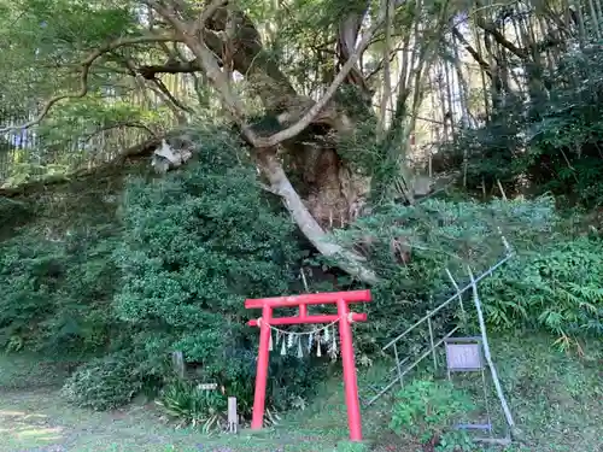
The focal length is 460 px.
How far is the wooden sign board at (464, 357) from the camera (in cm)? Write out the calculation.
Edges: (445, 357), (482, 357)
Physical span ≈ 35.0 cm
Span in the image = 482 - 445 = 37 px
Distance from the camera = focal length * physical span / span in the image = 460 * 35.0 / 37 = 435.1 cm
